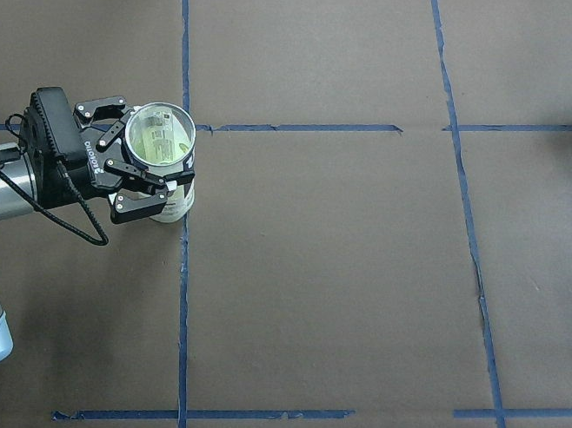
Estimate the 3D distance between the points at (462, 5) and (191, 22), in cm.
43.9
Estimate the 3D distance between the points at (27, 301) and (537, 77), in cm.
82.4
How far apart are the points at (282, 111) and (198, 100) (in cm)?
12.6
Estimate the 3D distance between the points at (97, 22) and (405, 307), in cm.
62.9
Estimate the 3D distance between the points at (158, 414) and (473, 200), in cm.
52.2
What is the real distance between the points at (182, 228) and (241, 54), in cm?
29.7
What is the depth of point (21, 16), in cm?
97.0
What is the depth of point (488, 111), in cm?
90.6
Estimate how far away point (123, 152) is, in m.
0.659
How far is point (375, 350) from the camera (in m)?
0.788
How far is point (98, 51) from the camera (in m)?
0.940
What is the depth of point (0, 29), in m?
0.953
